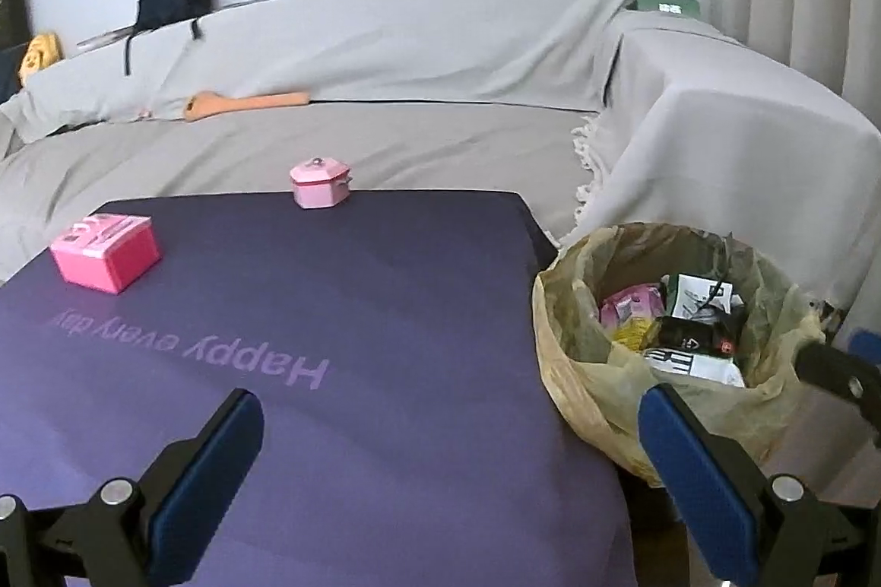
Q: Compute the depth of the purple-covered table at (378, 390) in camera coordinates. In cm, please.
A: 26.4 cm
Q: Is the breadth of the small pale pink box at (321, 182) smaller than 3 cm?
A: no
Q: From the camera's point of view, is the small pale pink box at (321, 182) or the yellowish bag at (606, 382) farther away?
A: the small pale pink box
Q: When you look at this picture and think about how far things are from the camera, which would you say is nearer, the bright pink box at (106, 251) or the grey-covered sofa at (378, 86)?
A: the bright pink box
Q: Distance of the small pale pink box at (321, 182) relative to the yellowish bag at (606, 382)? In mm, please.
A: 351 mm
